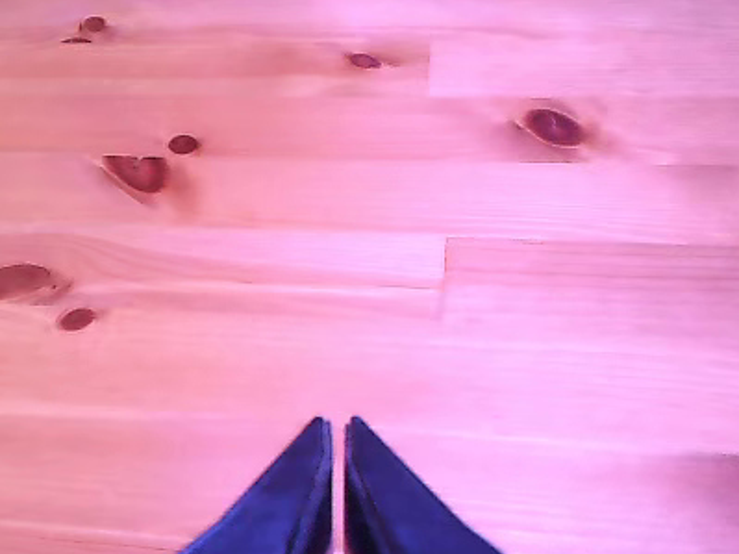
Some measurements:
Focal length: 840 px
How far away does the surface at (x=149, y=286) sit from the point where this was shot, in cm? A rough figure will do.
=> 35cm
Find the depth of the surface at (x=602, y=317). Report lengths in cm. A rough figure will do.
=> 32cm
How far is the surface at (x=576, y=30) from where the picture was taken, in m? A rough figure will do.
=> 0.44m
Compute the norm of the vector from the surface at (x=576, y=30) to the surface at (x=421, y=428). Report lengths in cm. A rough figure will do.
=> 24cm
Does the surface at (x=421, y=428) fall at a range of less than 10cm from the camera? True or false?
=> False
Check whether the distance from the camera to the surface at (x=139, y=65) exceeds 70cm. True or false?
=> False
